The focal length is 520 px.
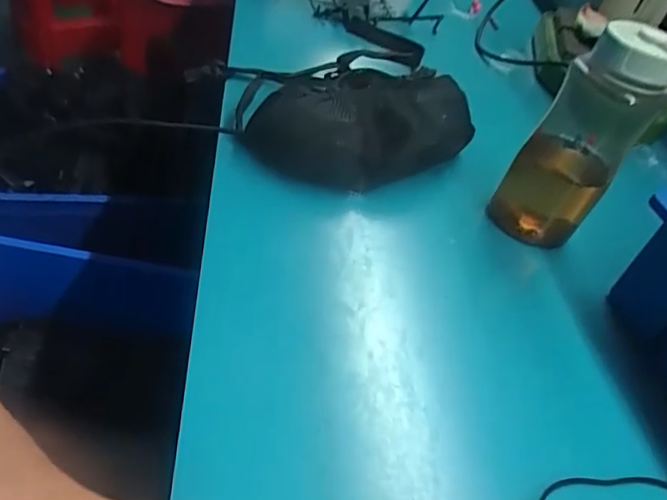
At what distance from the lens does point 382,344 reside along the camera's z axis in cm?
41.8

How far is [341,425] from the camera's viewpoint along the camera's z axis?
358 millimetres

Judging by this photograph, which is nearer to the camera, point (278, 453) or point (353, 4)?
point (278, 453)

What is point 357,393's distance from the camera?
37.8cm

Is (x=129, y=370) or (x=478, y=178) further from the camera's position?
(x=129, y=370)

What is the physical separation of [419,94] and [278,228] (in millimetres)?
244

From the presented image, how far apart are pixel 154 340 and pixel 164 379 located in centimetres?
8.1

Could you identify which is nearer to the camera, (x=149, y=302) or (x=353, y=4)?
(x=353, y=4)

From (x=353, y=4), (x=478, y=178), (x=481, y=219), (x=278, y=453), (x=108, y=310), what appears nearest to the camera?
(x=278, y=453)

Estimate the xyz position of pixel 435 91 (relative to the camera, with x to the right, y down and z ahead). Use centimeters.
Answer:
(11.7, -18.3, 62.1)

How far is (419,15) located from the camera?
33.42 inches

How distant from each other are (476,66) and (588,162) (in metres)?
0.365

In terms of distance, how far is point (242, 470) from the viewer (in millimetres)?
327

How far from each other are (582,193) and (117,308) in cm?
82.0

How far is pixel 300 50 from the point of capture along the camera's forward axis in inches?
36.20

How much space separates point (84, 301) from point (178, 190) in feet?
0.964

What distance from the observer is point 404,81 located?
2.017 feet

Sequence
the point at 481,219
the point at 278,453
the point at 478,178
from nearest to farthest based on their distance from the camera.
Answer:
the point at 278,453 → the point at 481,219 → the point at 478,178

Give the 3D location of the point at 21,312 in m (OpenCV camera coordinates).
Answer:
(-0.605, 0.122, 0.963)

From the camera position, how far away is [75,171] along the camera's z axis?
3.553 ft

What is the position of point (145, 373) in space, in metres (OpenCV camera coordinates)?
(-0.373, 0.244, 0.995)

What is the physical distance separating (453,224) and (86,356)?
2.568ft

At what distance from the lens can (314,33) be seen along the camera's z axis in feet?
2.879
